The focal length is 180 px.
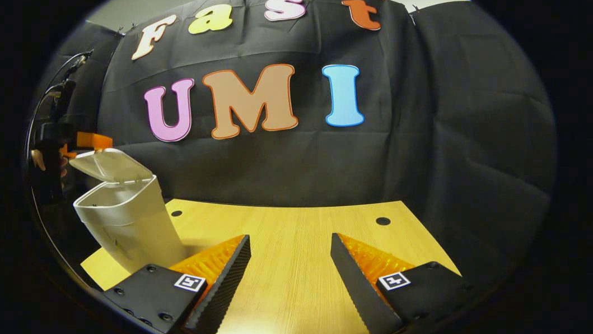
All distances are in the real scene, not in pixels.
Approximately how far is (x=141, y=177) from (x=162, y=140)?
17.57 inches

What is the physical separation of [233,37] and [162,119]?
506 millimetres

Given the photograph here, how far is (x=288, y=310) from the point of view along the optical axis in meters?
0.243

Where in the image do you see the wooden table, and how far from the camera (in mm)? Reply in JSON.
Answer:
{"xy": [297, 215], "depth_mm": 607}

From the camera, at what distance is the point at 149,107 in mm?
601

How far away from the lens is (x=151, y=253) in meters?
0.241

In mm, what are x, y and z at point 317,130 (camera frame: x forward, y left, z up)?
(647, -77, 149)

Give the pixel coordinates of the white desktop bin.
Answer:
(125,221)

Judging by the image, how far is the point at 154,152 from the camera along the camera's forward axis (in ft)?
2.182

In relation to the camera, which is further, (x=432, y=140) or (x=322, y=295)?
(x=432, y=140)

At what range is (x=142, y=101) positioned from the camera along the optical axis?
0.590m

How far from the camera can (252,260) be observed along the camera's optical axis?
0.389 meters

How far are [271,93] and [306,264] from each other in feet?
2.010

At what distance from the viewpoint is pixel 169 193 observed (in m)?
0.724

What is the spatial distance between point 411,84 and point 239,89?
69.0cm

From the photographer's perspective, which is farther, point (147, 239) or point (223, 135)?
point (223, 135)

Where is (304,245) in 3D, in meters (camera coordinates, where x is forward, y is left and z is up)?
(0.447, -0.025, -0.234)

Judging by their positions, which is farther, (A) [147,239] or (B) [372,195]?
(B) [372,195]

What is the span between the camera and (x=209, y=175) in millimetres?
693
